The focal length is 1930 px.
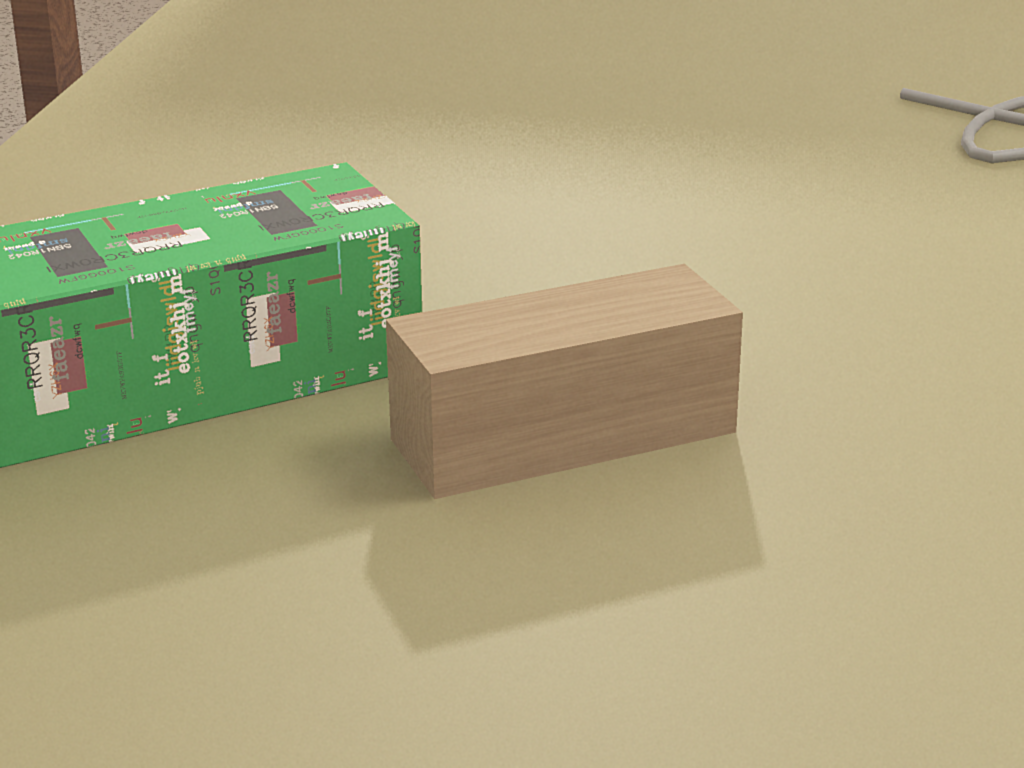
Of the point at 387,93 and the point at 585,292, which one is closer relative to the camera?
the point at 585,292

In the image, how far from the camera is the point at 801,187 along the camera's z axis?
23.98 inches

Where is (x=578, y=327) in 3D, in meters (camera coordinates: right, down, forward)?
(0.015, -0.013, 0.450)

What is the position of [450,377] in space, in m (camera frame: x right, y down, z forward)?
(-0.014, -0.001, 0.432)

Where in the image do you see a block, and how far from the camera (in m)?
[562,378], 0.444 m

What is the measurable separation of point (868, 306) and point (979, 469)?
8.9cm

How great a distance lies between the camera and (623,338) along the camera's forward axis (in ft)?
1.463

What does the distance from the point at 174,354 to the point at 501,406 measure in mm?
84

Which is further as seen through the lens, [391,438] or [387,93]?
[387,93]

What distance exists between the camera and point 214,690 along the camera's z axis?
1.254ft

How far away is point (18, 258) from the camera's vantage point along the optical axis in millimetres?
464

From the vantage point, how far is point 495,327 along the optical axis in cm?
45.0

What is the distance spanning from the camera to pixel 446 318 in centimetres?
45.4

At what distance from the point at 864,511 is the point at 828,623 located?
0.151ft

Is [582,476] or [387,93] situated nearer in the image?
[582,476]

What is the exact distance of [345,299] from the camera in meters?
0.481

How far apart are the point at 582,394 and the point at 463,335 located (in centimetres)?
3.1

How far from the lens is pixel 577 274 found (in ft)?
1.814
